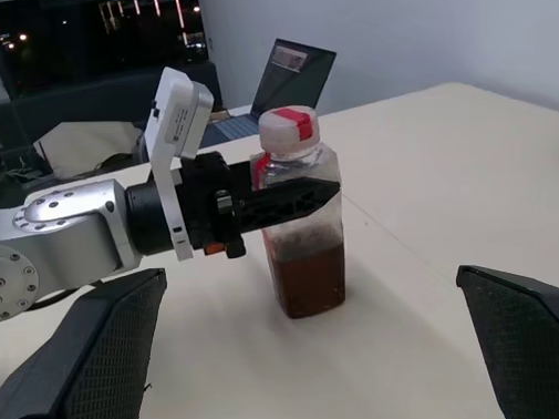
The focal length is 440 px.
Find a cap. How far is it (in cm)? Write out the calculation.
Position in the image: (288, 129)
Edge pixels: (260, 134), (318, 127)
Size in the image = √((318 - 260)² + (134 - 127)²) = 58 px
Actual size ≈ 3.7 cm
Depth = focal length · actual size / size in the image = 440 · 3.7 / 58 = 28.1 cm
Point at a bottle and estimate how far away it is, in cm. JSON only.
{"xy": [304, 246], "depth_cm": 32.8}
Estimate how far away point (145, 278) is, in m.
0.09
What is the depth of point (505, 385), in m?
0.08
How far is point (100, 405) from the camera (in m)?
0.07
